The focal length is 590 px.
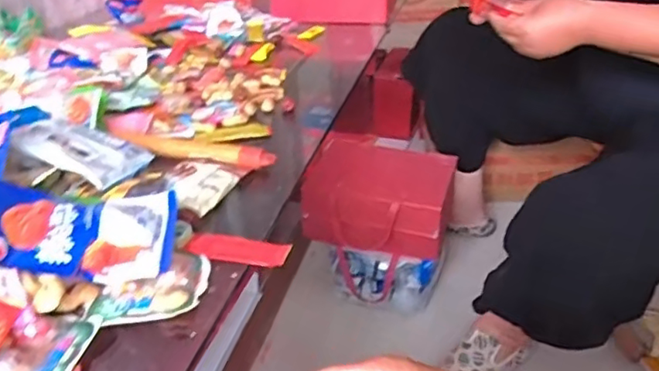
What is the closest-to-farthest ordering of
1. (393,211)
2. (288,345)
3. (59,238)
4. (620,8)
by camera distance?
(59,238), (620,8), (393,211), (288,345)

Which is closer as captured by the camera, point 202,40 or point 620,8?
point 620,8

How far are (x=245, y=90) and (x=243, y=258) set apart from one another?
1.410ft

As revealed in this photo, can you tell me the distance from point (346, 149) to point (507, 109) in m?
0.324

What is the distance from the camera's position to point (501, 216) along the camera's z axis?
4.956 feet

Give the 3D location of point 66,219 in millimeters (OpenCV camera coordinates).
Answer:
(-244, 32, 548)

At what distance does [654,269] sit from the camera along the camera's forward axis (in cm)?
78.1

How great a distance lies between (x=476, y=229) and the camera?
4.539ft

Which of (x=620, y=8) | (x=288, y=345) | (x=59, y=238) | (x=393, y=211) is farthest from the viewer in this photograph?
(x=288, y=345)

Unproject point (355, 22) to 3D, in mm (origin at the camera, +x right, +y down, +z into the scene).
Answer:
(57, -360, 1303)

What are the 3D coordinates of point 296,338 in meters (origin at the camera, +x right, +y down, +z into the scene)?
(-0.068, 0.314, 1.229)

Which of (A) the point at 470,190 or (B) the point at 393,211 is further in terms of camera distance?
(A) the point at 470,190

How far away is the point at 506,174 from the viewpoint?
1462 mm

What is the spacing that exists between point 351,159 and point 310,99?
2.634 feet

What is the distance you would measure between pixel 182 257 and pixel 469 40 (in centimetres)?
67.2

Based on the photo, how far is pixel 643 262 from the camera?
0.786m

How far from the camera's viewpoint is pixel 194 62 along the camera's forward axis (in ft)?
3.612

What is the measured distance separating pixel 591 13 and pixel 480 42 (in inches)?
10.52

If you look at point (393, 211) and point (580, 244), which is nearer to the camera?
point (580, 244)

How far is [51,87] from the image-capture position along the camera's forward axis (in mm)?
951

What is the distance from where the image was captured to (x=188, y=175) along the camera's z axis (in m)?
0.706

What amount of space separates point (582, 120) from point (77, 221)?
92.2 cm

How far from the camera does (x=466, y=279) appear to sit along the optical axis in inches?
50.21
